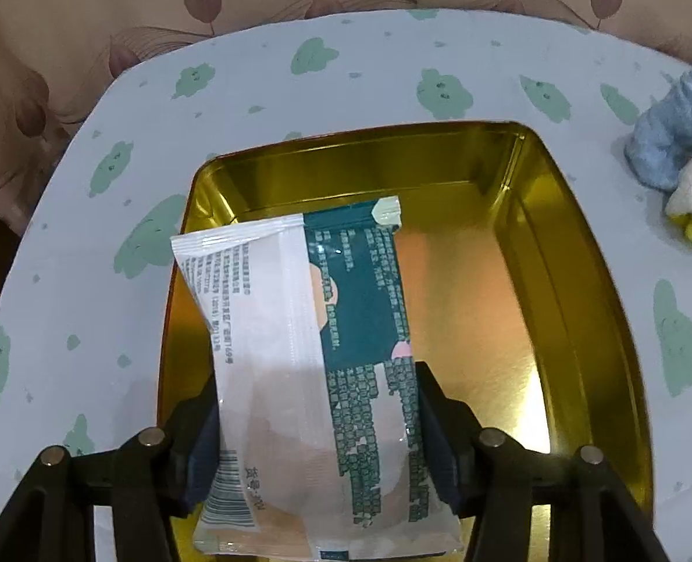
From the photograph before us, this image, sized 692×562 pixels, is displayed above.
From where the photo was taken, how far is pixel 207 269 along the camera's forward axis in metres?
0.108

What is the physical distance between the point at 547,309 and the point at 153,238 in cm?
23.1

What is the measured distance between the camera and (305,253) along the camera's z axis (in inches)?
4.29

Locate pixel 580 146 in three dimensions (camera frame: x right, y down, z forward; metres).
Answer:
(0.174, -0.096, 0.206)

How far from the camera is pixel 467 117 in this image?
0.741 ft

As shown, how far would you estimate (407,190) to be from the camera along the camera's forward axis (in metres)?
0.196

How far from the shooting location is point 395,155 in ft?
0.565

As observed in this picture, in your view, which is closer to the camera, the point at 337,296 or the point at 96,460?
the point at 96,460

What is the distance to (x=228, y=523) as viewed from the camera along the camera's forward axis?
8.6 centimetres

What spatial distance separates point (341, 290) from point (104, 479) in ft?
0.274

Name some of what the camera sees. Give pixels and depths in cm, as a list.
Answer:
- open gold tin (589, 289): 12.5 cm

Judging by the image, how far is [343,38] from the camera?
0.956ft

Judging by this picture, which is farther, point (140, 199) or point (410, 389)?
point (140, 199)

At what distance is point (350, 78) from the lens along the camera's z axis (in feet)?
0.848

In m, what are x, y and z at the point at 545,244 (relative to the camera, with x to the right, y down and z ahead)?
(0.101, -0.017, 0.159)

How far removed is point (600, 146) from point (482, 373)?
0.658 feet

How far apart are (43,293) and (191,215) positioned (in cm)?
16.6

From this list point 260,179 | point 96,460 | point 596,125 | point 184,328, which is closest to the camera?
point 96,460
